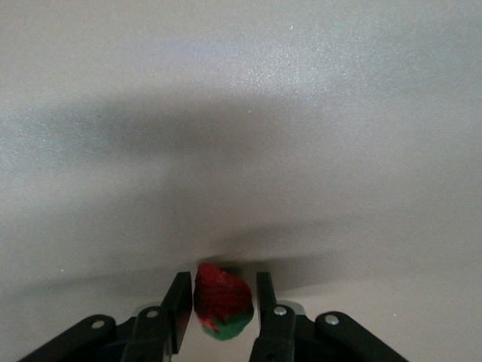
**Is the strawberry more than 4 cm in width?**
No.

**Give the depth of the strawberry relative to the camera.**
About 14.1 cm.

